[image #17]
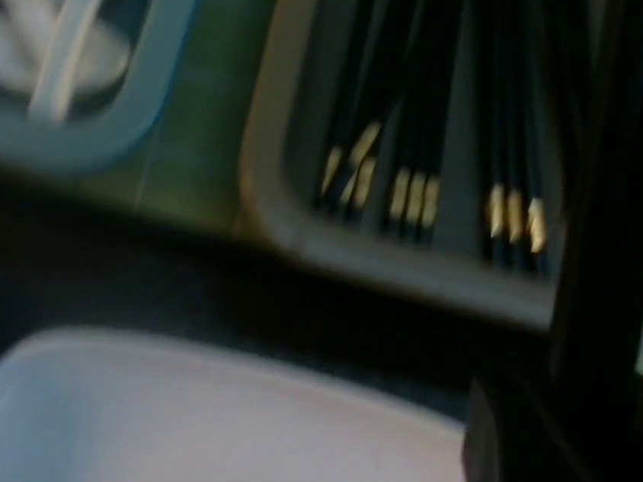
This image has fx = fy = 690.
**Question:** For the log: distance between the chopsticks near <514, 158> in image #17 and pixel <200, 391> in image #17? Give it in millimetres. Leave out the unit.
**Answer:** 177

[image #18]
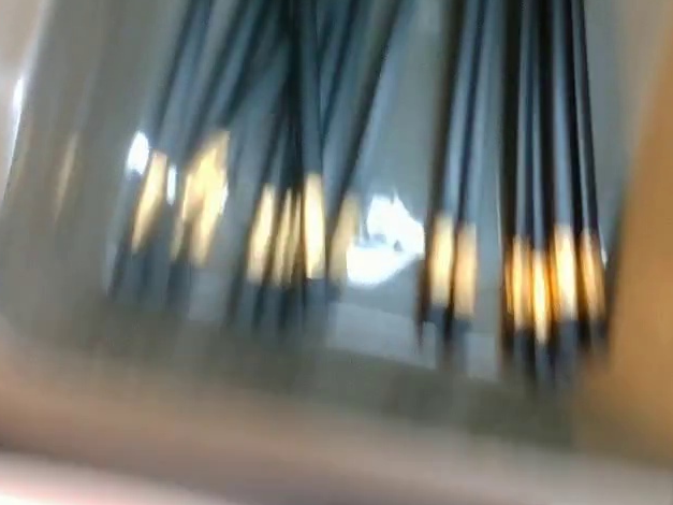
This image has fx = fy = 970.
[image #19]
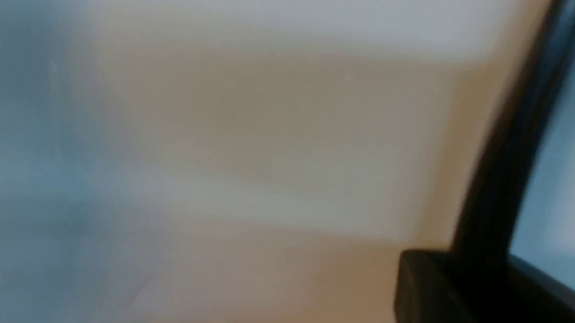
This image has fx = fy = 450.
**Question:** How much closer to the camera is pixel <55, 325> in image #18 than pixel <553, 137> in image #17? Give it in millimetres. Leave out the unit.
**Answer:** 104

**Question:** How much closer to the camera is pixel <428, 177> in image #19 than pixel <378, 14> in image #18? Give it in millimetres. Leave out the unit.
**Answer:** 193

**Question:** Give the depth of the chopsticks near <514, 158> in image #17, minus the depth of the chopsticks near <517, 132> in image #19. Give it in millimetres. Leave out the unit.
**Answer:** 223

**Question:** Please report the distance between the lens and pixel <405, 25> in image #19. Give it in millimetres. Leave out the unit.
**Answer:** 96

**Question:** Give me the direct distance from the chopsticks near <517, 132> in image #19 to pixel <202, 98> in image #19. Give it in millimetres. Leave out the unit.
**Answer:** 72

